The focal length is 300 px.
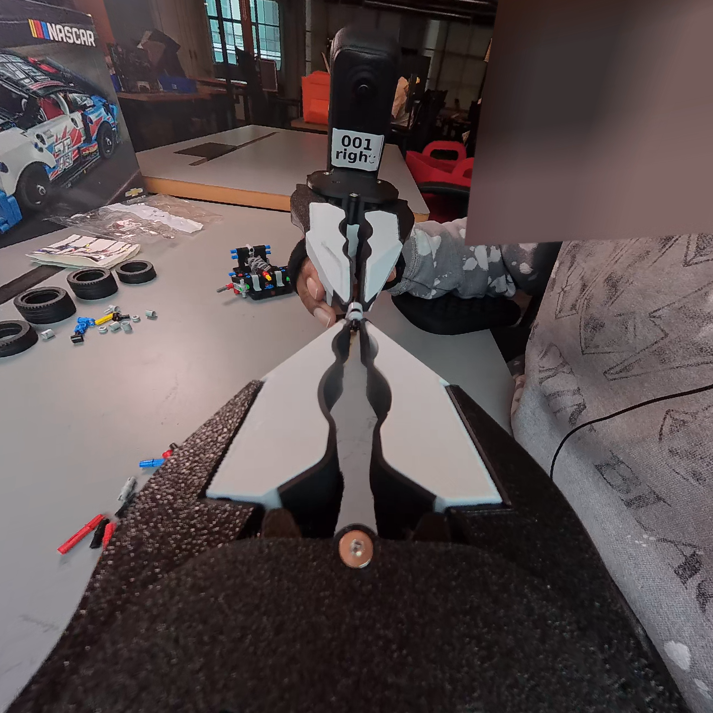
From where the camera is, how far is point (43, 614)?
0.516 feet

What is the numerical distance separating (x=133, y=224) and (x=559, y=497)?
0.652 m

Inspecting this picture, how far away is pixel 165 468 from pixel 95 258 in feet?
1.563

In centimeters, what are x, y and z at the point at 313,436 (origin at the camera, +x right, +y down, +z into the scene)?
(-1.1, 2.1, 7.8)

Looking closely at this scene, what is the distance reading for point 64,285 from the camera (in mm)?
375

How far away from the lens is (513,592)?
0.153 feet

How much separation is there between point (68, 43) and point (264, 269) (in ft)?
1.478

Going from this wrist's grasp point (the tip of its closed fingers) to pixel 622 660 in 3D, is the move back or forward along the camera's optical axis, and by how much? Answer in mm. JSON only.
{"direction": "back", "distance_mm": 110}

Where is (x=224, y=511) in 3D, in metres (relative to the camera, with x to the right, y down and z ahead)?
(-0.027, 0.032, 0.061)

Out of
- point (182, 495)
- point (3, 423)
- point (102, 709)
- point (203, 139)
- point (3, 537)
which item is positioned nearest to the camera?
point (102, 709)

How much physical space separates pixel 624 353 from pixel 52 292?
535 mm

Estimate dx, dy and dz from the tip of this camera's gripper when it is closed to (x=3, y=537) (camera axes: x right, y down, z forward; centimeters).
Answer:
(-21.2, 12.3, 2.7)

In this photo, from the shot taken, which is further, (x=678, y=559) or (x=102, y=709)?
(x=678, y=559)

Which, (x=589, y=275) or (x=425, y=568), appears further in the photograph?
(x=589, y=275)

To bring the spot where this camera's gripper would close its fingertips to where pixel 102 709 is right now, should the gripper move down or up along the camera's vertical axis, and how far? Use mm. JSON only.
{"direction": "down", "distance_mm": 57}

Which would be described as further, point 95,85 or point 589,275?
point 95,85

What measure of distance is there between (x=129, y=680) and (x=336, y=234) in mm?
191

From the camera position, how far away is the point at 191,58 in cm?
362.4

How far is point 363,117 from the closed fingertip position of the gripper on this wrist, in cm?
16.7

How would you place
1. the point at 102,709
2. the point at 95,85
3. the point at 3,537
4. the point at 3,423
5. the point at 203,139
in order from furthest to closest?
the point at 203,139
the point at 95,85
the point at 3,423
the point at 3,537
the point at 102,709

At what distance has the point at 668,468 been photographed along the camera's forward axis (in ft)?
0.547

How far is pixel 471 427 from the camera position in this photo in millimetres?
81

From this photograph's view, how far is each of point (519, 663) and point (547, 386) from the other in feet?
0.847

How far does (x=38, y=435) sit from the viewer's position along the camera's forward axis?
0.752 ft

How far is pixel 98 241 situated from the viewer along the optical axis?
1.471 feet

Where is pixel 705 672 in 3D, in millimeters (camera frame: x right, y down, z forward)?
(171, 155, 146)

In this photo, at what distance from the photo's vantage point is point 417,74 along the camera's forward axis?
462.4cm
